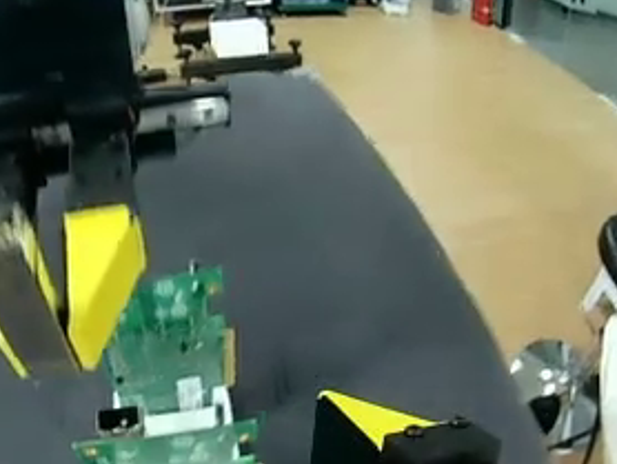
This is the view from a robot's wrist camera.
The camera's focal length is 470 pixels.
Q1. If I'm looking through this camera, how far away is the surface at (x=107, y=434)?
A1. 0.14 m

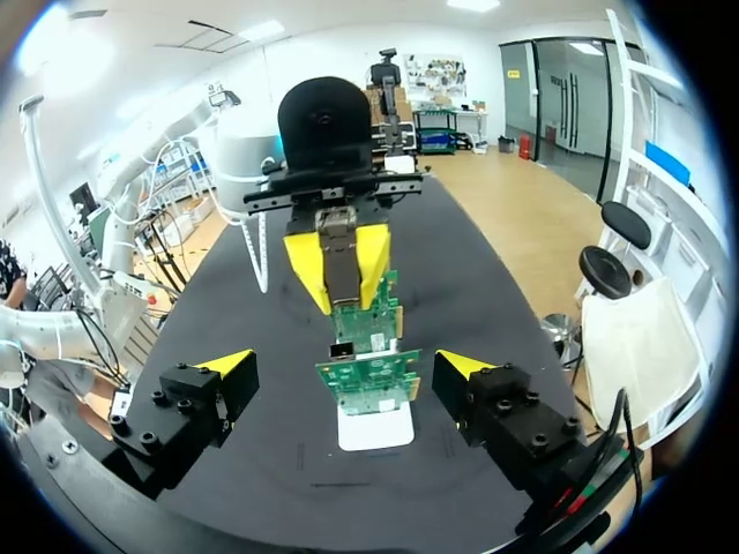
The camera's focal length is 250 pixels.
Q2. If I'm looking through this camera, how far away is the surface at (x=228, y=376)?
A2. 0.07 m

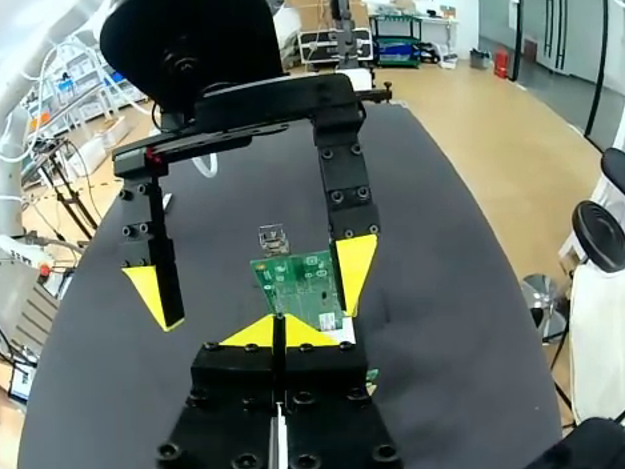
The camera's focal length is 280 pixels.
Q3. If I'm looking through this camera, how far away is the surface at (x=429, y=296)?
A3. 0.30 m

